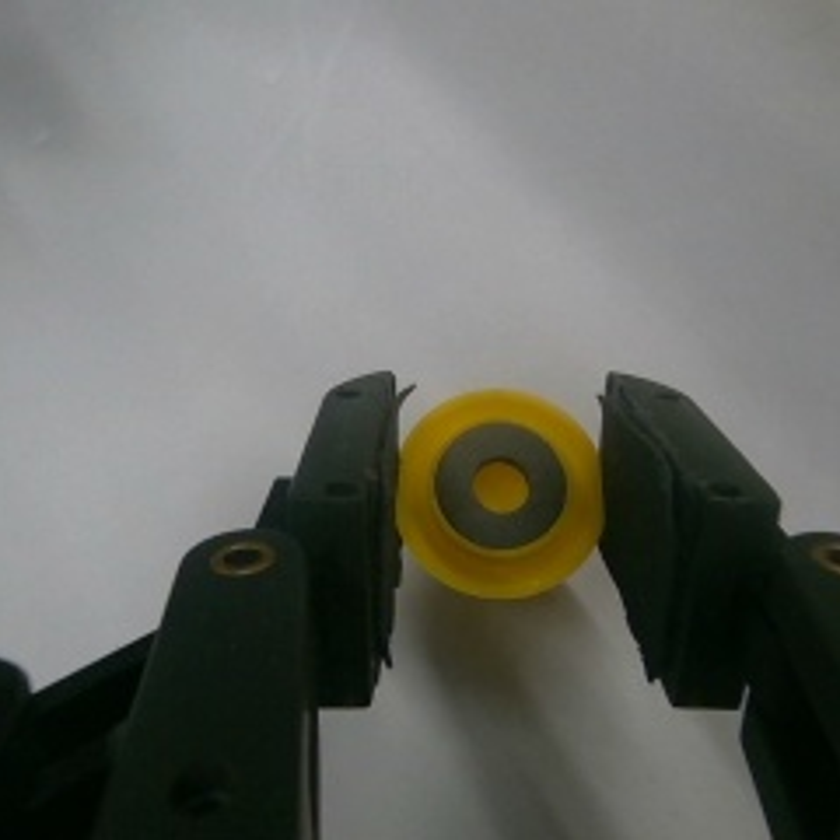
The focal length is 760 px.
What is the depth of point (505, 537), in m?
0.086
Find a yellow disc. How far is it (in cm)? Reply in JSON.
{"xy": [498, 516], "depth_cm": 8.7}
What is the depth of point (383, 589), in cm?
7.8
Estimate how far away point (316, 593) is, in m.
0.073
